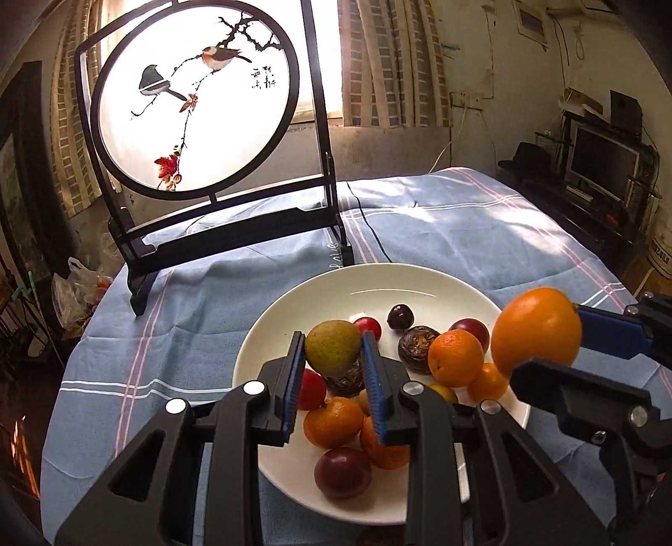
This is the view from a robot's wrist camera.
Query: Find the depth of the surface at column 228, row 416. Reply in plain English.
Result: As far as I can tell, the surface at column 228, row 416 is 6.2 cm from the camera.
Query: Which object, the surface at column 342, row 368 or the surface at column 445, row 171, has more distance to the camera? Reply in plain English.
Result: Checking the surface at column 342, row 368 against the surface at column 445, row 171, the farther from the camera turns out to be the surface at column 445, row 171.
Query: Which one is deeper in the image, the surface at column 271, row 192 or the surface at column 393, row 457? Reply in plain English.
Result: Of the surface at column 393, row 457 and the surface at column 271, row 192, the one with the larger depth is the surface at column 271, row 192.
Query: I'd like to know which is nearer the camera: the surface at column 221, row 376 or the surface at column 461, row 111. Reply in plain English.
Result: Of the surface at column 461, row 111 and the surface at column 221, row 376, the one nearer the lens is the surface at column 221, row 376.
Query: Report the point-to-point distance between the surface at column 271, row 192 and the surface at column 393, row 457. Reply in plain English.
Result: The 3D distance between the surface at column 271, row 192 and the surface at column 393, row 457 comes to 33.7 cm.
Query: What distance is there between the surface at column 221, row 376 and the surface at column 342, row 368? Reply in plain English.
Result: The distance of the surface at column 221, row 376 from the surface at column 342, row 368 is about 18.4 cm.
Query: The surface at column 445, row 171 from the surface at column 228, row 416, distance? Reply in plain English.
Result: The distance from the surface at column 445, row 171 to the surface at column 228, row 416 is 72.9 cm.
